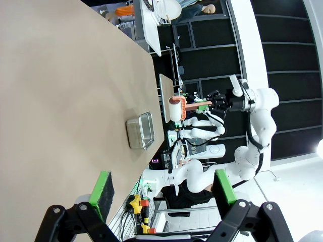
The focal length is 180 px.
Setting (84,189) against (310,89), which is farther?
(310,89)

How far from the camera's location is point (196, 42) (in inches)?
145.07

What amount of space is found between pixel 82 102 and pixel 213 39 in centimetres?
392.6

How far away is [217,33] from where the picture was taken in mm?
3570

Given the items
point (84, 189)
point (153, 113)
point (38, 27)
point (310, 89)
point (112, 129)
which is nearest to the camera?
point (38, 27)

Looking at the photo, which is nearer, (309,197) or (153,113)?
(153,113)

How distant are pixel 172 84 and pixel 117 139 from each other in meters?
2.099

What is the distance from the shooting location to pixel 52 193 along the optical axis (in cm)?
25.5

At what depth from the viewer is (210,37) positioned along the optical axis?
3.613 m

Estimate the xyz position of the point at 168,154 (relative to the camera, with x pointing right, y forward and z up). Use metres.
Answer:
(0.089, 2.055, -0.345)

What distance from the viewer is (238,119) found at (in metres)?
3.796

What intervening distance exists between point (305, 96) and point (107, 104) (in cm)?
455.7

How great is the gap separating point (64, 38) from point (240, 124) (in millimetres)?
4006

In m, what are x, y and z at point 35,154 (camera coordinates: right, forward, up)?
(-0.195, 0.235, -0.047)

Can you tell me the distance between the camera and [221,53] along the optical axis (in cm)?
363.8

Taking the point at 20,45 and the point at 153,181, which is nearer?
the point at 20,45

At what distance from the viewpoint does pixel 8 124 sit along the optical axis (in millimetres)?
190

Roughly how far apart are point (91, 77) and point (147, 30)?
92.4 cm

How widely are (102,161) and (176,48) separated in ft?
12.007

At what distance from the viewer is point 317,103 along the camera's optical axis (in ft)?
10.631

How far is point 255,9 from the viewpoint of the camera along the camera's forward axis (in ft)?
10.551

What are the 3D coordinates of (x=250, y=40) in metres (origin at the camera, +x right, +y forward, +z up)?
(1.942, 3.381, 1.821)

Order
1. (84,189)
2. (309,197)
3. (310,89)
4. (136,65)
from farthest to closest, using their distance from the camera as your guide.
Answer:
(310,89) > (309,197) > (136,65) > (84,189)
